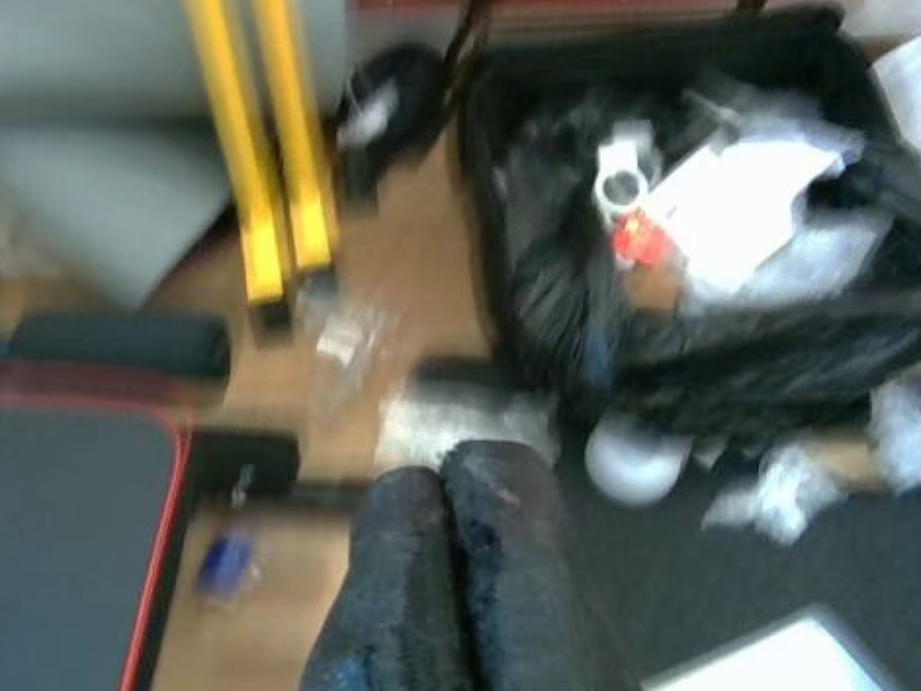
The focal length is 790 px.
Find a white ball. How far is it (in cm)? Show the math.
Location: (636, 466)
Endpoints: (585, 447), (678, 478)
Size in pixels = √((678 − 585)² + (478 − 447)²) = 98 px
Actual size ≈ 10.8 cm
Distance = focal length × actual size ÷ size in pixels = 790 × 10.8 ÷ 98 = 87.1 cm
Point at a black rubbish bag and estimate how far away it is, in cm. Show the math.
Location: (757, 374)
Endpoints: (690, 26), (755, 438)
Size in pixels = √((755 − 690)² + (438 − 26)²) = 417 px
Actual size ≈ 49.1 cm
Distance = focal length × actual size ÷ size in pixels = 790 × 49.1 ÷ 417 = 93.0 cm
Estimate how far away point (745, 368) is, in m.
0.852
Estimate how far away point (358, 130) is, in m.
1.246
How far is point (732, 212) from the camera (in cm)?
89.7
